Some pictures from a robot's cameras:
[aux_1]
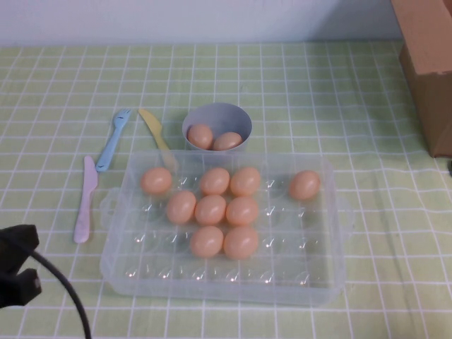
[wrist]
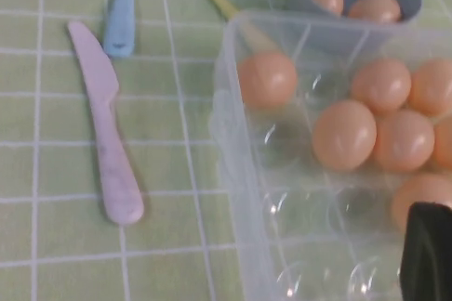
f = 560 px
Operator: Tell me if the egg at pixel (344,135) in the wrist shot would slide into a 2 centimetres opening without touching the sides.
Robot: no
